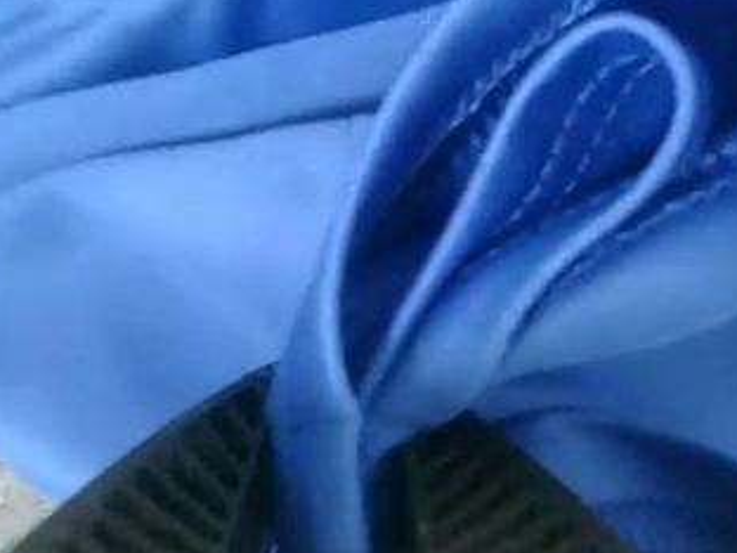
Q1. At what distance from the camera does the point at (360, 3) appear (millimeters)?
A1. 127 mm

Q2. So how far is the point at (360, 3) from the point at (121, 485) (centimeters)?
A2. 6.2 cm

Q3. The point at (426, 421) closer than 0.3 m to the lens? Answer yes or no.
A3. Yes

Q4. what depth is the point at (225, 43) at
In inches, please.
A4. 5.0 in

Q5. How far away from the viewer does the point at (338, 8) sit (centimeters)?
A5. 12.8 cm

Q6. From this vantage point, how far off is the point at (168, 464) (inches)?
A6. 4.3 in

